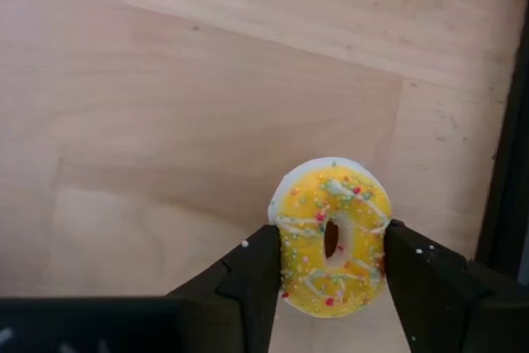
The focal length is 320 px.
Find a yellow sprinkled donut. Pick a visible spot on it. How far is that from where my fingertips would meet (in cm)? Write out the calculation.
Where the fingertips would meet: at (332, 232), depth ≈ 10.9 cm
Yellow sprinkled donut: at (329, 194), depth ≈ 9.7 cm
Ahead = object depth - fingertip depth = 9.7 - 10.9 = -1.2 cm
Right of the fingertips ≈ -0.2 cm
Down from the fingertips ≈ -1.4 cm
Distance = √(ahead² + right² + down²) = √((-1.2)² + (-0.2)² + (-1.4)²) = 1.9 cm
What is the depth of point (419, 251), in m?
0.080
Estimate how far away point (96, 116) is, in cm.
10.1
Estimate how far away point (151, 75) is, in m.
0.103
